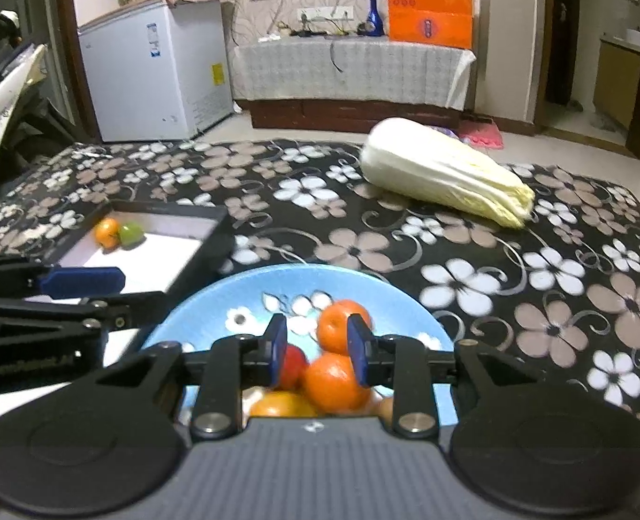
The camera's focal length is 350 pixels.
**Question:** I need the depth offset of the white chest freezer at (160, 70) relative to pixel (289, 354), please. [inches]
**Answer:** 53 inches

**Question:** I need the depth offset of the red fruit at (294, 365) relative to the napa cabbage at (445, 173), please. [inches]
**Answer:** -6 inches

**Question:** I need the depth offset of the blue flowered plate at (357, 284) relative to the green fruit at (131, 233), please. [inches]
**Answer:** -3 inches

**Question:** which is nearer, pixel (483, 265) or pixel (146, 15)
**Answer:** pixel (483, 265)

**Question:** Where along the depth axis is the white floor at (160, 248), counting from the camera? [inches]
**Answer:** 14 inches

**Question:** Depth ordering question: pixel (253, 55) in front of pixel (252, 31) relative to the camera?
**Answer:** yes

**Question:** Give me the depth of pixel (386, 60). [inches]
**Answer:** 57 inches

